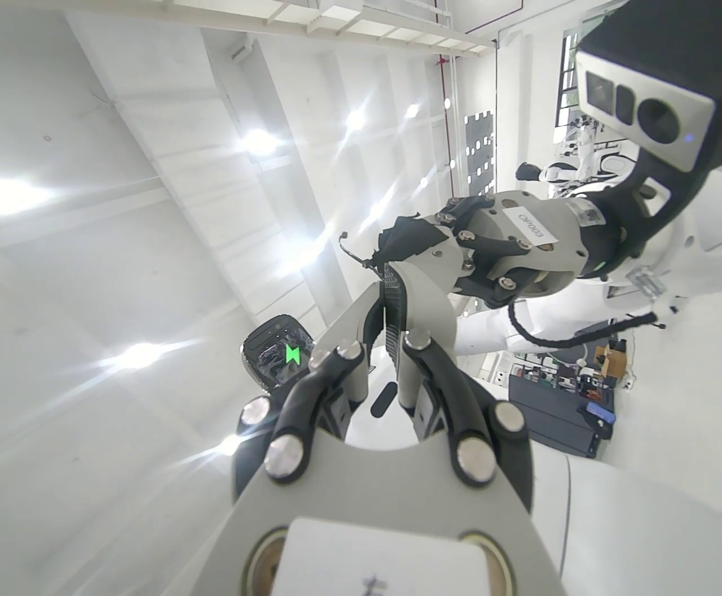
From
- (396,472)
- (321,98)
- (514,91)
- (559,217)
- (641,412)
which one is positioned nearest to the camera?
(396,472)

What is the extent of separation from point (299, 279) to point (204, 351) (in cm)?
129.5

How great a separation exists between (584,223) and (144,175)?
3075 millimetres

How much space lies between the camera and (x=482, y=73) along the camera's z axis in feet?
17.563

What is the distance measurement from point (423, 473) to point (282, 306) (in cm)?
334.7

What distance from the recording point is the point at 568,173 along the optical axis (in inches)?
97.83

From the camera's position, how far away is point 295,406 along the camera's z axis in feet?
0.238

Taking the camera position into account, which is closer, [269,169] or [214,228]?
[214,228]

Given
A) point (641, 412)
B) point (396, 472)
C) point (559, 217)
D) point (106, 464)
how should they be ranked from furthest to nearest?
1. point (106, 464)
2. point (641, 412)
3. point (559, 217)
4. point (396, 472)

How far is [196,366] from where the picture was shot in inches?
104.80

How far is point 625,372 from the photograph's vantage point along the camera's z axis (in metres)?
2.471

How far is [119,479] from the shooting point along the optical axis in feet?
7.391

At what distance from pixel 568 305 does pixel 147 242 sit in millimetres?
3064

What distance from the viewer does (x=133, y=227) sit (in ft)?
7.125

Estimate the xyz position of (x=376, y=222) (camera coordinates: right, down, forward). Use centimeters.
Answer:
(-11.3, -101.5, 453.8)

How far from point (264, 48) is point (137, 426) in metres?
3.900

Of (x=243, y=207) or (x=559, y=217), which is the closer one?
(x=559, y=217)

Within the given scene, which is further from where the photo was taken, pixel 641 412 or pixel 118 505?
pixel 118 505

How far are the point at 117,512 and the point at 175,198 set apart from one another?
2.854m

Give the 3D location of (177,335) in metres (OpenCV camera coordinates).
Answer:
(-2.009, 0.557, 2.466)

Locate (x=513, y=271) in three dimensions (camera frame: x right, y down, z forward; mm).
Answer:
(85, -4, 163)

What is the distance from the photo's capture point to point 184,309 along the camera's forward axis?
98.56 inches

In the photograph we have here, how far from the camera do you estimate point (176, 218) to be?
2.398 metres
